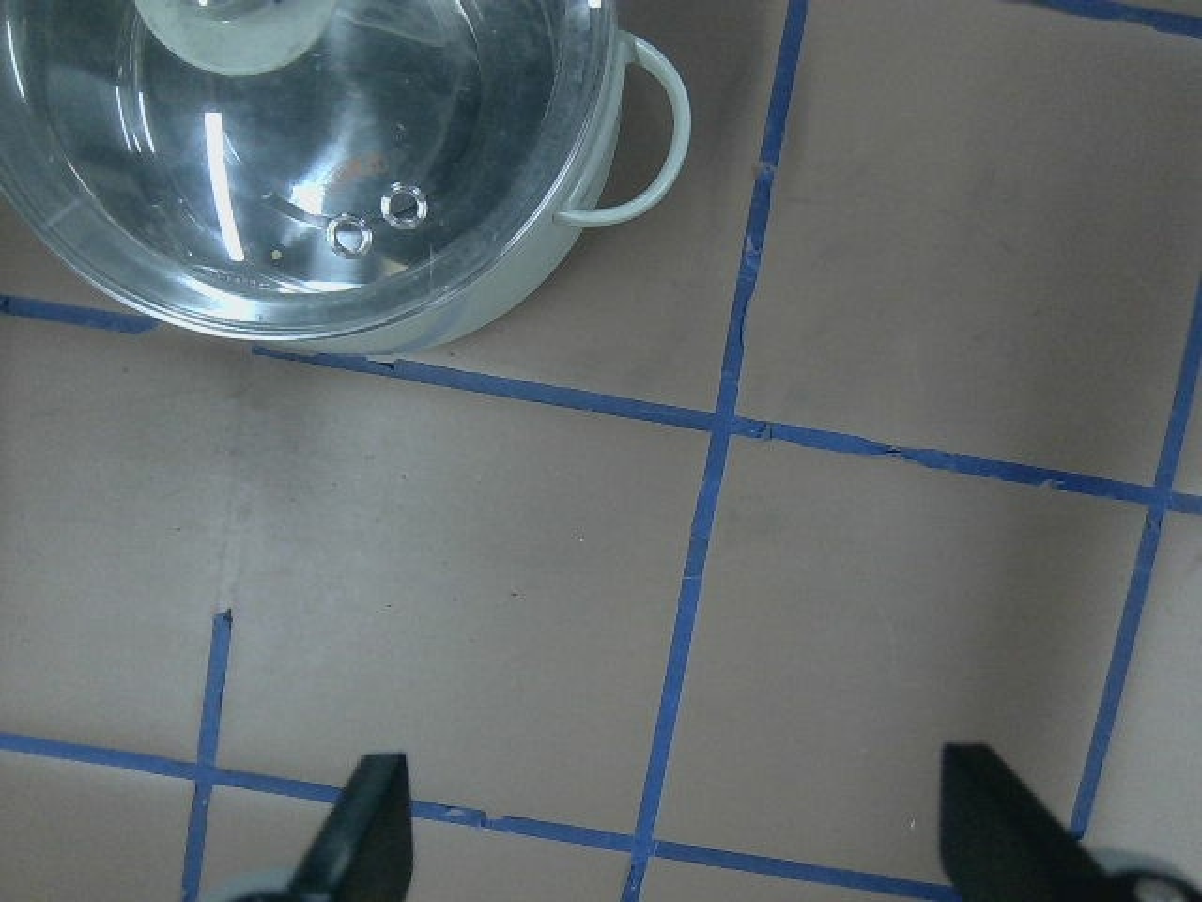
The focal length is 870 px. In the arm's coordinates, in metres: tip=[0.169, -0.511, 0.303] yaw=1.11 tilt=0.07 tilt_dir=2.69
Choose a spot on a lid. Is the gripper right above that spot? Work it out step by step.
Lid: at (277, 170)
Going straight down, the gripper lands at: (630, 536)
Offset right in the image ≈ -0.153 m
Offset up in the image ≈ 0.175 m
Image right, in the arm's axes = (cos(yaw), sin(yaw)) = (cos(1.11), sin(1.11)) = (0.445, 0.896)
Image up, in the arm's axes = (-sin(yaw), cos(yaw)) = (-0.896, 0.445)
Move = offset right * image right + offset up * image up = -0.153 * (0.445, 0.896) + 0.175 * (-0.896, 0.445) = (-0.225, -0.059) m
Target = tip + move = (0.169, -0.511) + (-0.225, -0.059) = (-0.056, -0.570) m
Distance to move = sqrt((-0.225)^2 + (-0.059)^2) = 0.233 m
Lined up (within 0.02 m)? 0.233 >= 0.02, so no
